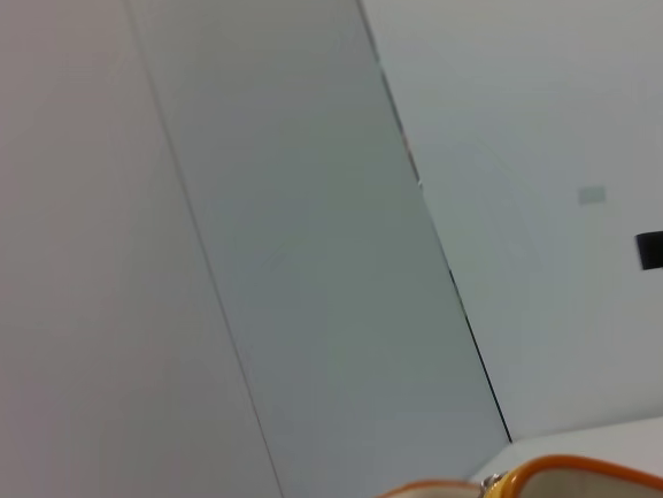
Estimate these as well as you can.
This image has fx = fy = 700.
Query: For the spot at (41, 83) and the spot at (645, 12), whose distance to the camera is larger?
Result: The spot at (645, 12)
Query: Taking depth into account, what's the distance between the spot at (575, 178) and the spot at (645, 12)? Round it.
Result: Approx. 8 inches
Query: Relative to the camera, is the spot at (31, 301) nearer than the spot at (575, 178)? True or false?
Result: True
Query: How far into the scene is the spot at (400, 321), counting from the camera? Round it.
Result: Approx. 33 inches
